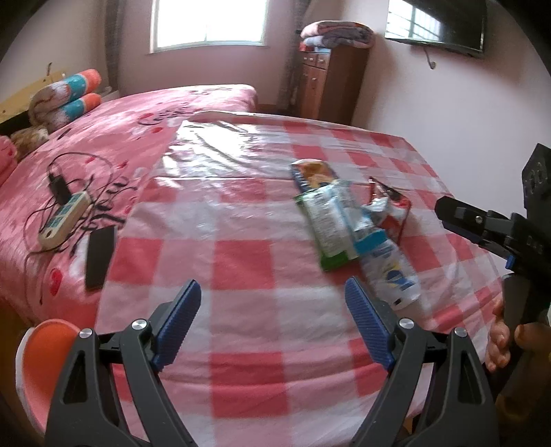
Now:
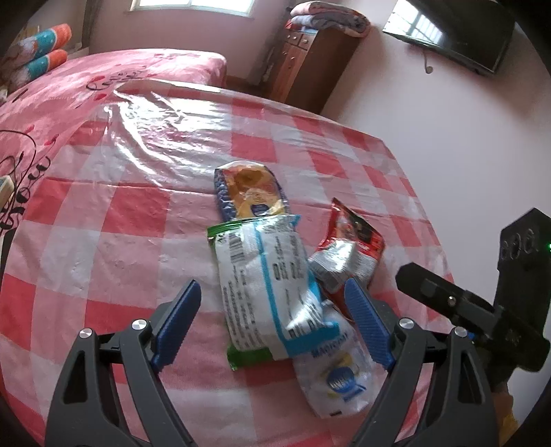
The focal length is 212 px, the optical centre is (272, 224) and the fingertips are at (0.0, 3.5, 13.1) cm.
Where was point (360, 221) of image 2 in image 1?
[391, 190]
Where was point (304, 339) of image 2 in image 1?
[367, 241]
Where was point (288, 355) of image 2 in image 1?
[358, 255]
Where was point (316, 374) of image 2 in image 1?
[378, 271]
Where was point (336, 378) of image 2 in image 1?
[393, 277]
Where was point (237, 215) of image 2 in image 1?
[311, 188]
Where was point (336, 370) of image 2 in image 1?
[391, 272]
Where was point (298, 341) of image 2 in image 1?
[364, 243]
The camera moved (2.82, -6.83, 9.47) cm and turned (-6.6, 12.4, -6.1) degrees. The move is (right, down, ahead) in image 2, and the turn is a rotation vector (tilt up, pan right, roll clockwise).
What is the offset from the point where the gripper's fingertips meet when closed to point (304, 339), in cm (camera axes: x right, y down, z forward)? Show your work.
In image 1: (367, 241)
Lens distortion: too large to triangulate
Depth by eye ≈ 11.2 cm
Right of the camera ≈ 1.9 cm
Down from the camera ≈ 6.8 cm
Offset = (right, down, depth) − fingertips = (1.9, 6.8, 11.2) − (0.0, 3.5, 13.1) = (1.9, 3.3, -1.9) cm
Would the fingertips close on that exact spot? no
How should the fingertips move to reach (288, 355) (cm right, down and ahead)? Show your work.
In image 1: (358, 255)
Lens distortion: too large to triangulate
Depth by eye ≈ 11.3 cm
Right of the camera ≈ 1.0 cm
Down from the camera ≈ 8.1 cm
Offset = (right, down, depth) − fingertips = (1.0, 8.1, 11.3) − (0.0, 3.5, 13.1) = (1.0, 4.6, -1.8) cm
Would the fingertips close on that exact spot? no
